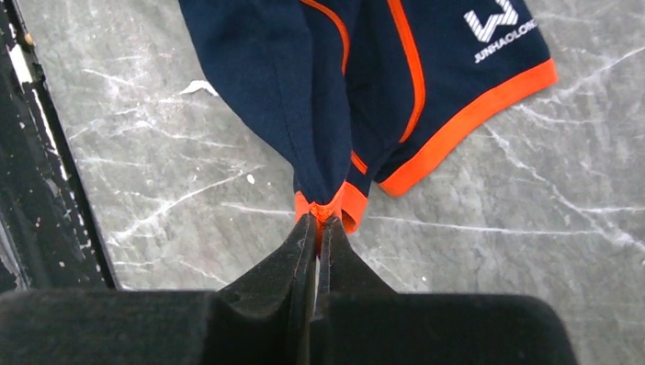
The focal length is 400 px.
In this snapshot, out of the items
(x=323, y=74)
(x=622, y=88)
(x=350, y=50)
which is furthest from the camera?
(x=622, y=88)

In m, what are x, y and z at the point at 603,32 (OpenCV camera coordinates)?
(0.238, -0.127, 0.324)

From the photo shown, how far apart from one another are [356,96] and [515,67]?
136 mm

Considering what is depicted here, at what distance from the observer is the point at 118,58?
32.4cm

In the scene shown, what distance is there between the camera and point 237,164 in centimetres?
33.4

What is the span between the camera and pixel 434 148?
32.5cm

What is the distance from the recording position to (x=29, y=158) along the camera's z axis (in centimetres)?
33.1

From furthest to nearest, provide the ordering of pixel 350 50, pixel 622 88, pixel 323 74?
pixel 622 88 > pixel 350 50 > pixel 323 74

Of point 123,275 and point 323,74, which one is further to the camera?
point 123,275

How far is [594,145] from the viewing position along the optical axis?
335mm

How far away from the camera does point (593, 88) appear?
0.329 meters

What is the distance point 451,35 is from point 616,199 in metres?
0.206

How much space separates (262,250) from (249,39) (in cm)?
19.9

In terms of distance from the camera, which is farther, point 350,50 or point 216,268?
point 216,268

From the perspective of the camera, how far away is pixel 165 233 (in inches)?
13.41

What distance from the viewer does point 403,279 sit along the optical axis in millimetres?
347

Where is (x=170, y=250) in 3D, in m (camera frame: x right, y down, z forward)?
(-0.129, 0.057, 0.342)

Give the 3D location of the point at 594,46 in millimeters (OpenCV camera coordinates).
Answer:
(231, -115, 325)

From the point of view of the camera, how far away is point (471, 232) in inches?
13.49

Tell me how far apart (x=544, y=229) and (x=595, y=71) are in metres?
0.142

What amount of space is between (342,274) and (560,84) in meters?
0.328
